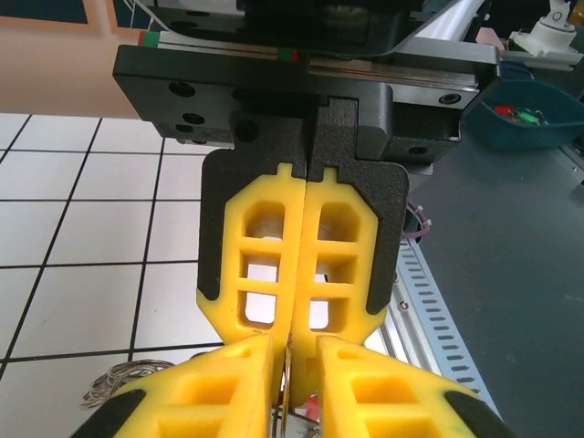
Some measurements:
Operator: Which is the more faraway one, pixel (26, 368) or pixel (62, 282)?
Robot: pixel (62, 282)
Operator: Estimate the camera's range to pixel (444, 353). (in mm)
Robot: about 365 mm
Operator: I want to know how far pixel (98, 178) is from the camera. (in mm)
Robot: about 472 mm
Operator: Between pixel (418, 392) and pixel (293, 144), how much farther out is the latter? (in mm)
Robot: about 27 mm
